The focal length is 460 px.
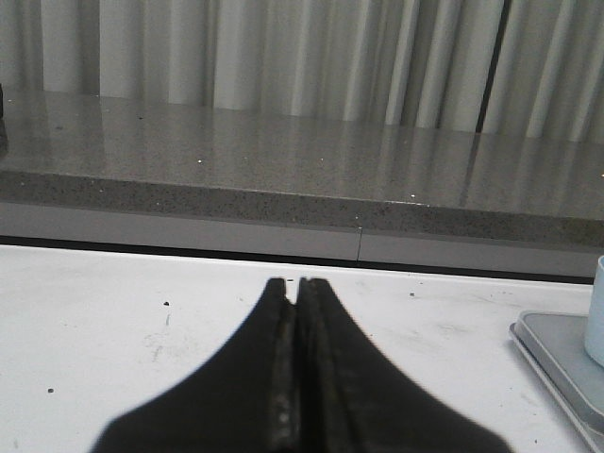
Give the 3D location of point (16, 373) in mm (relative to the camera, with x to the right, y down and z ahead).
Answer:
(-227, 133, 370)

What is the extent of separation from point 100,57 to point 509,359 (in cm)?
105.0

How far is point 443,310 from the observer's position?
526 mm

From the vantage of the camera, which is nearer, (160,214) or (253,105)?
(160,214)

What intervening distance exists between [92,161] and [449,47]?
2.901ft

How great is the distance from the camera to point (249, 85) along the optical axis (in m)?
1.143

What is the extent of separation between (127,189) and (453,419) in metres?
0.554

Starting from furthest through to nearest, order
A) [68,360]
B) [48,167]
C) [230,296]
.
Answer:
1. [48,167]
2. [230,296]
3. [68,360]

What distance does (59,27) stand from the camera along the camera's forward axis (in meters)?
1.070

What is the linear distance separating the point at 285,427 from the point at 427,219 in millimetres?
546

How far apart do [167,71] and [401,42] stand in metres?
0.565

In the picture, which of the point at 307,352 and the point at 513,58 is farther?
the point at 513,58

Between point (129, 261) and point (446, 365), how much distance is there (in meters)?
0.377

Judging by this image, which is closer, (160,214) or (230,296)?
(230,296)

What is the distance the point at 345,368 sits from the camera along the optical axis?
3.03 inches

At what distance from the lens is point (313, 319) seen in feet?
0.324

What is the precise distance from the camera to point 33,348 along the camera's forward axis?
15.75 inches

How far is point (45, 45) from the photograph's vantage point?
107.5cm

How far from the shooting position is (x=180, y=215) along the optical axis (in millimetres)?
580

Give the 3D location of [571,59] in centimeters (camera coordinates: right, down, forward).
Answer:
(67.0, -36.3, 116.3)

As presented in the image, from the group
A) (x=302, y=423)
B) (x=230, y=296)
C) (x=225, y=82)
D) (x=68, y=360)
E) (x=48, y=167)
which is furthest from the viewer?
(x=225, y=82)

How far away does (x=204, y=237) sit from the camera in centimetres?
59.3

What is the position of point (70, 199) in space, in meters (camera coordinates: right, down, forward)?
(-0.283, -0.007, 0.567)
